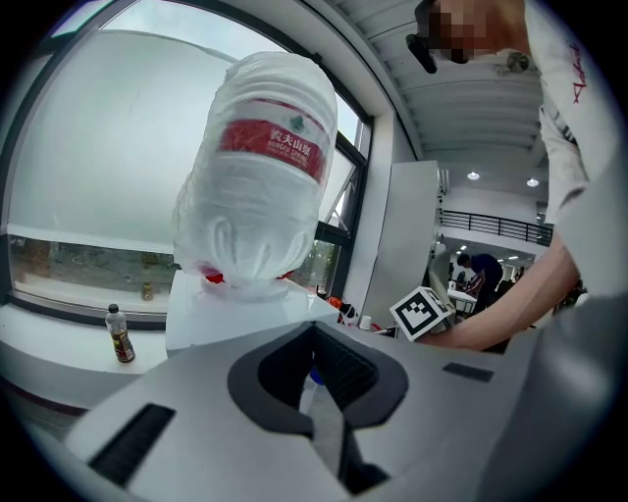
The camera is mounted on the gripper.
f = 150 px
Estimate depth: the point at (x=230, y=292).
Maybe 0.217 metres.
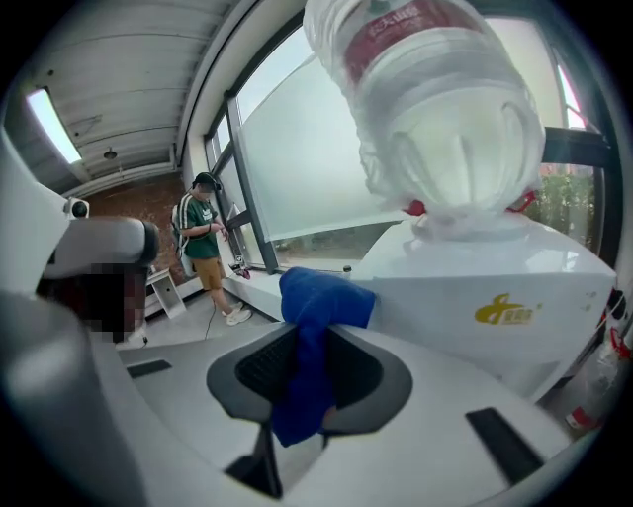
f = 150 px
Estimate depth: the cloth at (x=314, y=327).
Maybe 0.096 metres.
